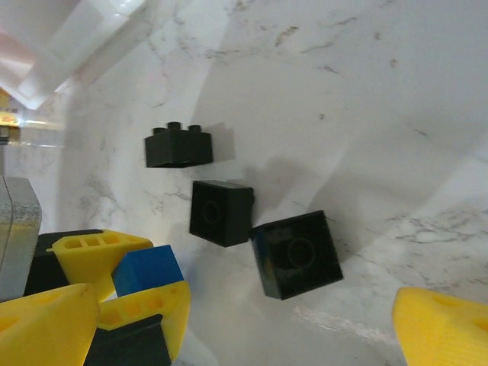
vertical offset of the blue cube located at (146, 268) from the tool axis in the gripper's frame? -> Down by 2.1 inches.
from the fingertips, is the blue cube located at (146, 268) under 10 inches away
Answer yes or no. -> Yes.
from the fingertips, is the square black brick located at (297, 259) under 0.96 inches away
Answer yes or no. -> No.
